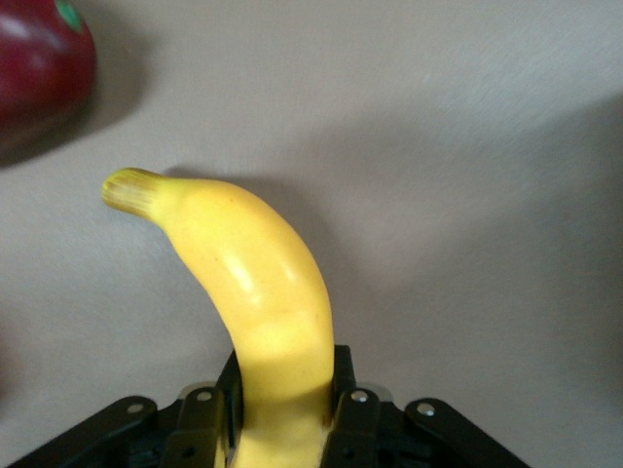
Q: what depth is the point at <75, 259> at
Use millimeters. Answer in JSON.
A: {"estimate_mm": 174}
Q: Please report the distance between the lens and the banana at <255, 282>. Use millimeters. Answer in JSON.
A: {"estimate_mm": 126}
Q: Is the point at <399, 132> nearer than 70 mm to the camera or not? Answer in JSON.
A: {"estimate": false}
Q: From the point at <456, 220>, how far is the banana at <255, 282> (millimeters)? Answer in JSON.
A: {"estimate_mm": 95}
